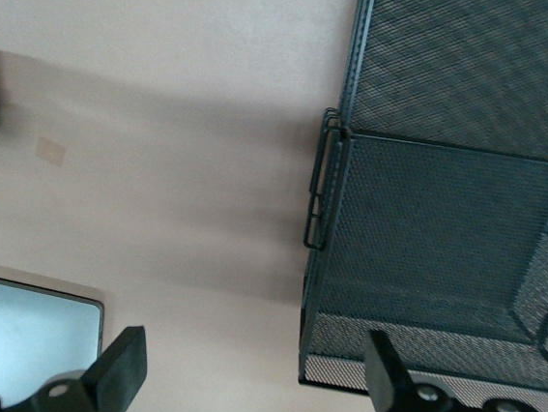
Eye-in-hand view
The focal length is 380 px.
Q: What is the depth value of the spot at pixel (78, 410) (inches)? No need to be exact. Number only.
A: 4
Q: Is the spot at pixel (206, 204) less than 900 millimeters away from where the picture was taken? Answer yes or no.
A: Yes
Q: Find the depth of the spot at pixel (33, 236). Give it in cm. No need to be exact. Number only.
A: 44
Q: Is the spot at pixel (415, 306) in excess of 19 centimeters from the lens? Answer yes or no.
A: Yes
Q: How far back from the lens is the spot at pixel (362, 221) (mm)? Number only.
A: 401
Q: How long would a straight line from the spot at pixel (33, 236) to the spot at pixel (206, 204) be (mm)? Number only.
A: 214
